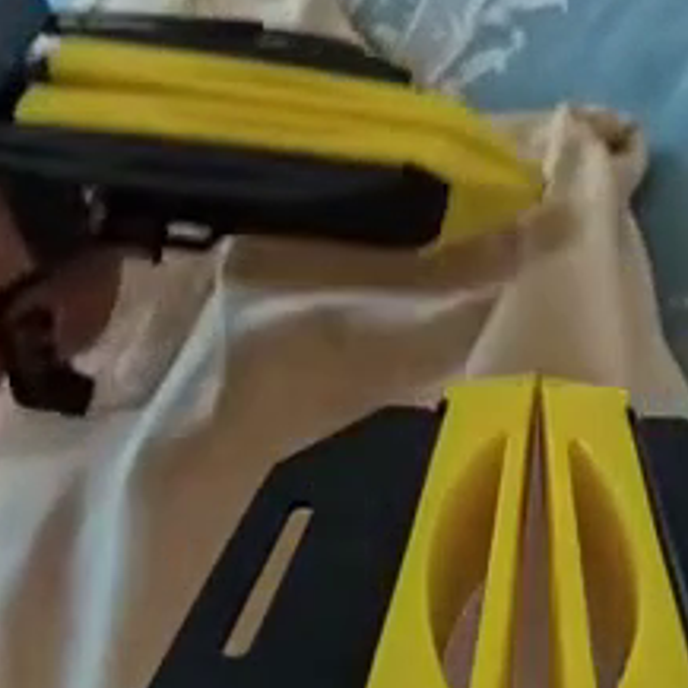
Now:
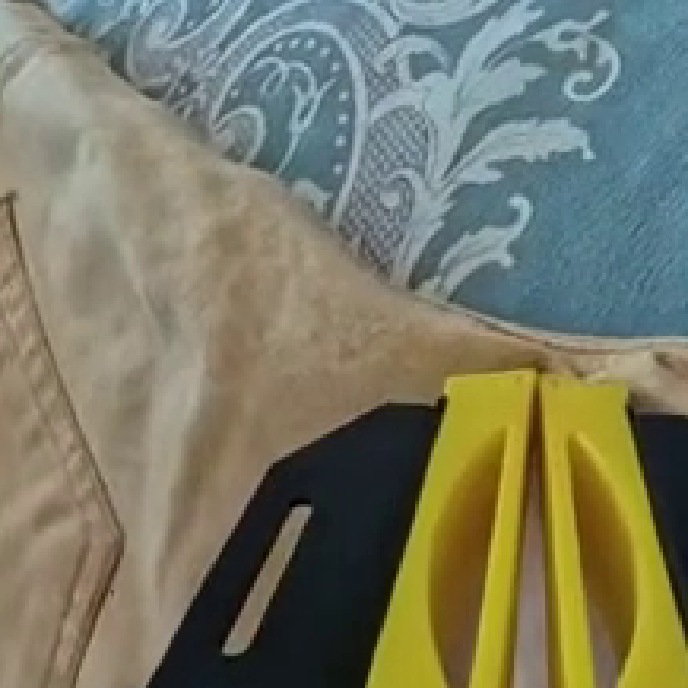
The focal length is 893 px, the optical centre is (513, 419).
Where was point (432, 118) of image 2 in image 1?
out of view
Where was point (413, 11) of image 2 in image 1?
out of view
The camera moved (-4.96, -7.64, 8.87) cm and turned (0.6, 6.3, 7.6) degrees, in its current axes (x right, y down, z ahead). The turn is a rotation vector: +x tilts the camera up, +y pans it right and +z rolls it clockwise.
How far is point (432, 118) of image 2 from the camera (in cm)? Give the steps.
Match in image 1: out of view, so can't triangulate
Depth ≈ 22.1 cm
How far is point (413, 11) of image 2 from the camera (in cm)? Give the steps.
Match in image 1: out of view, so can't triangulate
Depth ≈ 23.5 cm
